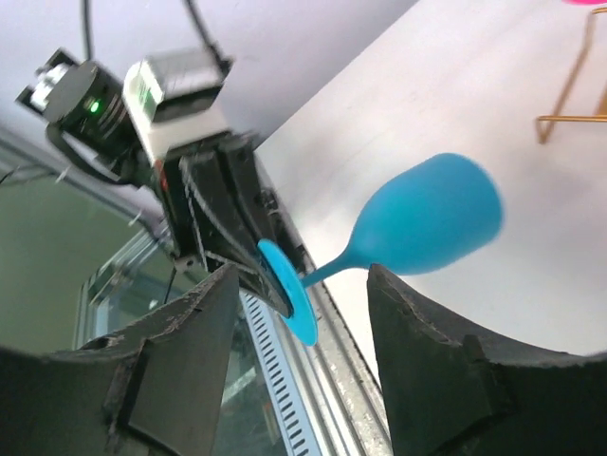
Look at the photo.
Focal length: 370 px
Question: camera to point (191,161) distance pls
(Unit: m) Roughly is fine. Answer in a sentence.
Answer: The distance from the camera to point (191,161) is 0.23m.

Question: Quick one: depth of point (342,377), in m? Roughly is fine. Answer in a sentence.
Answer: The camera is separated from point (342,377) by 0.42m.

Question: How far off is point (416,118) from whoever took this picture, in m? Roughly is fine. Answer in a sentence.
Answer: In this image, the depth of point (416,118) is roughly 0.56m.

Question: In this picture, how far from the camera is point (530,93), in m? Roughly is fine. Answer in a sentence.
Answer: As far as I can tell, point (530,93) is 0.46m from the camera.

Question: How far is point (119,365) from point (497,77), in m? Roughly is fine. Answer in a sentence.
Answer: Point (119,365) and point (497,77) sit about 0.58m from each other.

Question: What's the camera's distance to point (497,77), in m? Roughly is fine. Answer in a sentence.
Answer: The scene depth at point (497,77) is 0.51m.

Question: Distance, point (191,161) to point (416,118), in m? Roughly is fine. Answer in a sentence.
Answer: Point (191,161) and point (416,118) are 0.42m apart.

